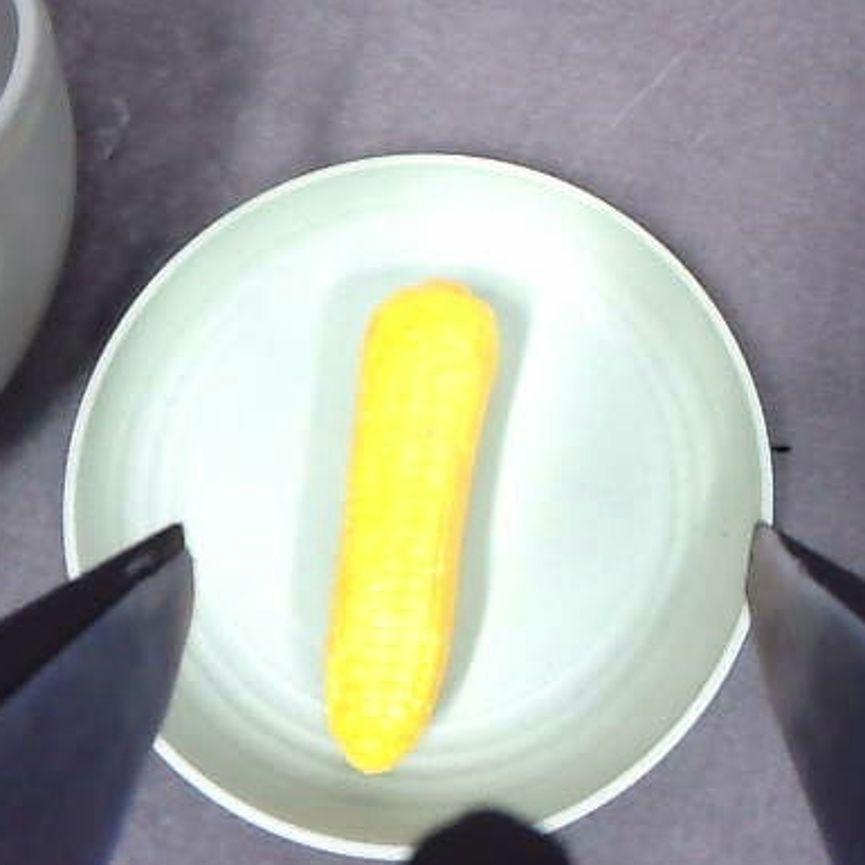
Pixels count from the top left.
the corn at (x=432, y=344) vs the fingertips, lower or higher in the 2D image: higher
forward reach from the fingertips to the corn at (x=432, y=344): 15.0 cm
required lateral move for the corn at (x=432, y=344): left
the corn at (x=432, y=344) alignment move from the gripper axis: left: 1.1 cm and down: 2.8 cm
